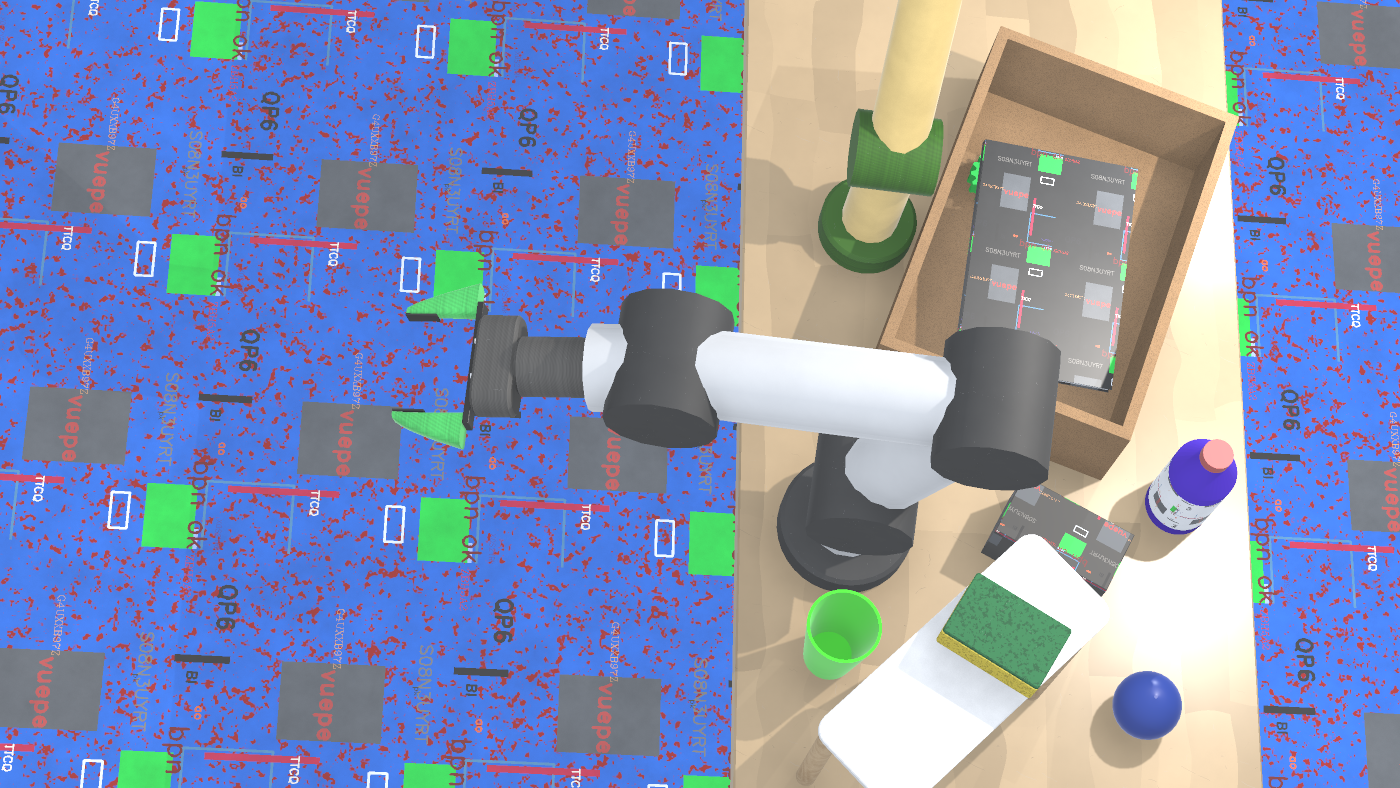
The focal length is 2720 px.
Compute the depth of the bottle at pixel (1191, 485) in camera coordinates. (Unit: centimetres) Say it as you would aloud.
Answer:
two hundred sixty-three centimetres
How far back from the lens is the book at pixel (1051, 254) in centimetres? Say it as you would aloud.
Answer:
two hundred seventy-six centimetres
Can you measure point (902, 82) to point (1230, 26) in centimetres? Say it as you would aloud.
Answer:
one hundred forty-two centimetres
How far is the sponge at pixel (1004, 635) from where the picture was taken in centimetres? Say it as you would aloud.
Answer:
two hundred thirty-nine centimetres
